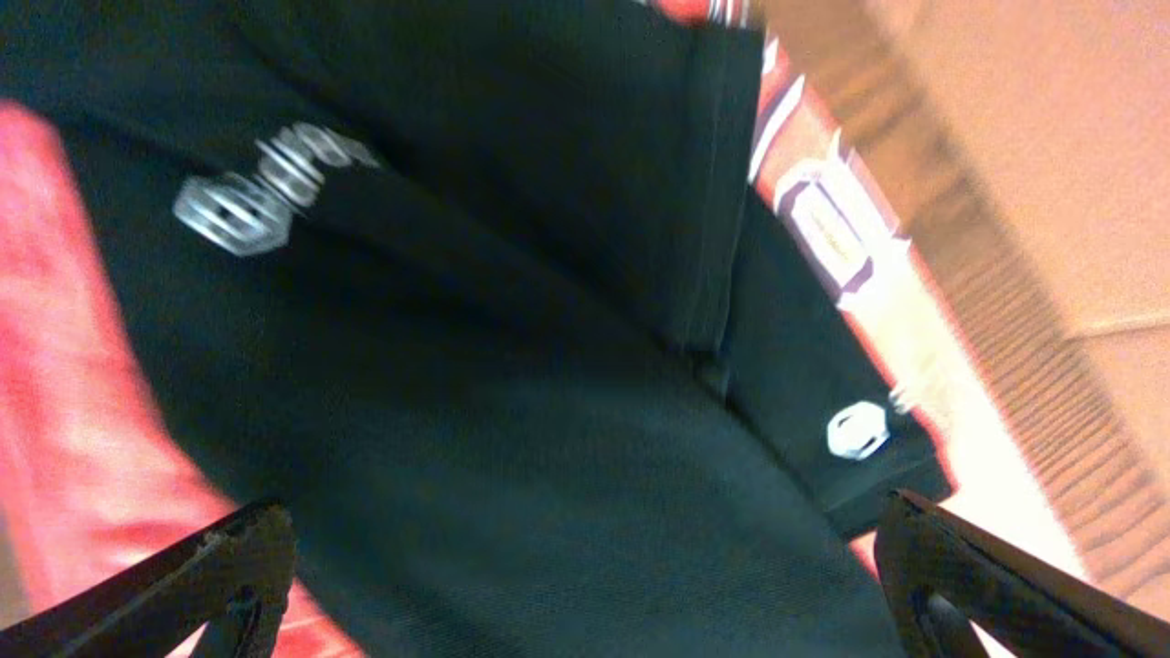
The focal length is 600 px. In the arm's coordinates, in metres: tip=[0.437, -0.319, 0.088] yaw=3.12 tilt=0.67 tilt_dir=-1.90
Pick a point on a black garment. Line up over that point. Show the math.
Black garment: pixel (496, 403)
Where the gripper would land: (518, 502)
Error right in the image ~ -0.008 m
Error up in the image ~ 0.028 m
Image right, in the arm's axes = (cos(yaw), sin(yaw)) = (cos(3.12), sin(3.12)) = (-1.000, 0.022)
Image up, in the arm's axes = (-sin(yaw), cos(yaw)) = (-0.022, -1.000)
Move = error right * image right + error up * image up = -0.008 * (-1.000, 0.022) + 0.028 * (-0.022, -1.000) = (0.007, -0.028) m
Goal = tip + move = (0.437, -0.319) + (0.007, -0.028) = (0.444, -0.347) m
Distance to move = sqrt(0.007**2 + (-0.028)**2) = 0.029 m
Lined up before moving (within 0.02 m)? 0.029 >= 0.02, so no
